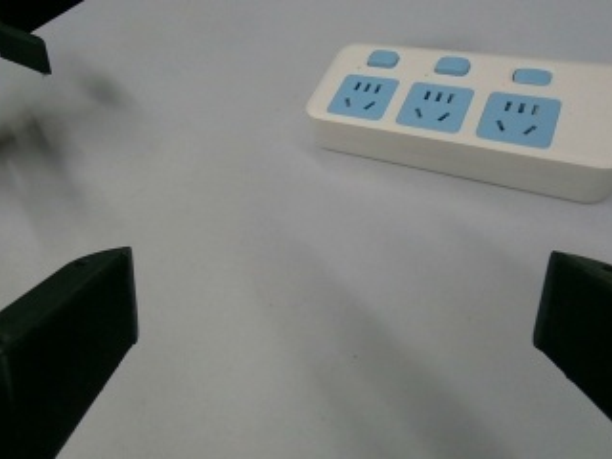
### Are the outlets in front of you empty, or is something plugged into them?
All the outlets in view are empty.

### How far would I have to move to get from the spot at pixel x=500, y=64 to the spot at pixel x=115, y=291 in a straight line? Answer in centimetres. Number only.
23.6

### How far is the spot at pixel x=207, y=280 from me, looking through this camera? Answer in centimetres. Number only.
23.8

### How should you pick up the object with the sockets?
Grip it across its narrow width by the solid sides of the casing, keeping clear of the socket openings and switches.

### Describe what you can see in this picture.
A white power strip with light blue sockets and switches lies on a pale grey surface, with dark gripper fingers at the left and right edges and a blurry dark shape at the upper left.

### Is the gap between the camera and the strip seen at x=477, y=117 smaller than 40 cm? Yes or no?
yes

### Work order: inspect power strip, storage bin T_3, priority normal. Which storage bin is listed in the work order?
Bin T_3

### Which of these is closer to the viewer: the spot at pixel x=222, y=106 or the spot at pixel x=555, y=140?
spot at pixel x=555, y=140

